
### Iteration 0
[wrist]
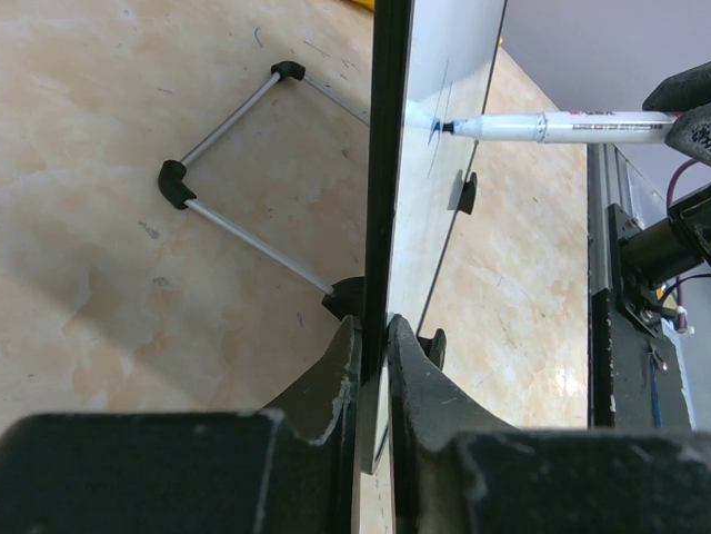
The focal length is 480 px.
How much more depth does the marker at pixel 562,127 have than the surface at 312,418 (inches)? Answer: 2.8 inches
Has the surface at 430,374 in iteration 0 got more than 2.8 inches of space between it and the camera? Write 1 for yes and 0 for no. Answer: 1
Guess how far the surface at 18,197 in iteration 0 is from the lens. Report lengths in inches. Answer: 7.6 inches

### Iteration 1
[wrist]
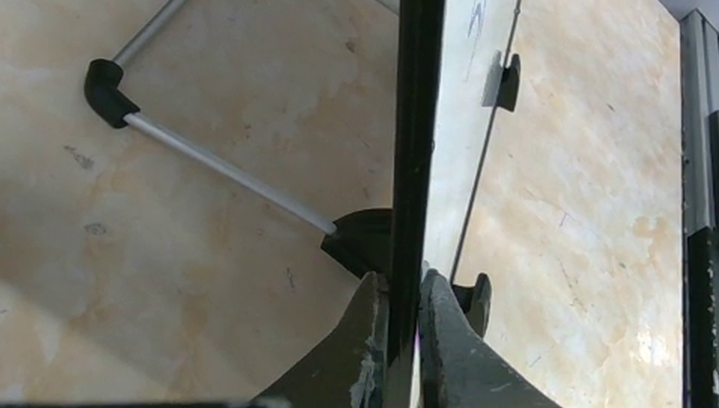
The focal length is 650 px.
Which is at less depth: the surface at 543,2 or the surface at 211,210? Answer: the surface at 211,210

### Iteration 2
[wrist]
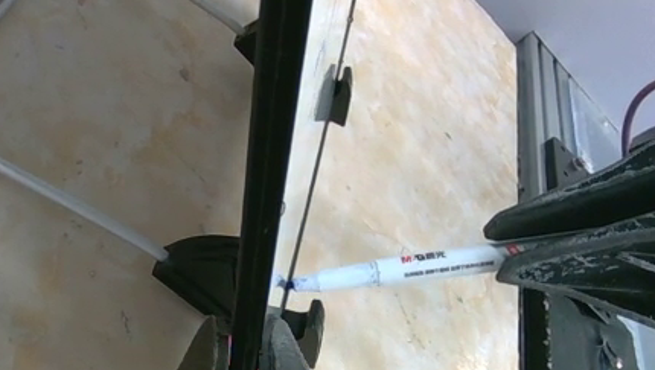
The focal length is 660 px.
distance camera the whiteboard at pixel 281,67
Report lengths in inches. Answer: 3.3 inches
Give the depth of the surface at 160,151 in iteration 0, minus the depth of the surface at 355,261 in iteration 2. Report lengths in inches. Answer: -3.9 inches
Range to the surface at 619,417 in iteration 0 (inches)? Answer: 14.8 inches
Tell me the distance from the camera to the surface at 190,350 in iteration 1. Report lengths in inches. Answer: 8.2 inches
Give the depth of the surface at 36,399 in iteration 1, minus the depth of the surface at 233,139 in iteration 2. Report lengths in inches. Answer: -5.6 inches
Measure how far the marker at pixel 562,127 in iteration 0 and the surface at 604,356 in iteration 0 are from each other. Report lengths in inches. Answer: 12.9 inches
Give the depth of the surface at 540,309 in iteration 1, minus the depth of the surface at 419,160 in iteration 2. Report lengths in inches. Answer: -5.3 inches
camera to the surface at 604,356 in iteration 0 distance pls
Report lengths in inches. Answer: 16.2 inches
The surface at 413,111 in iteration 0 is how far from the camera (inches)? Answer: 3.7 inches
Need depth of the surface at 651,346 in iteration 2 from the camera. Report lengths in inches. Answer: 22.7 inches
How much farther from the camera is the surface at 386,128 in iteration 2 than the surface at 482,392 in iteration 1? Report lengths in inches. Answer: 14.2 inches
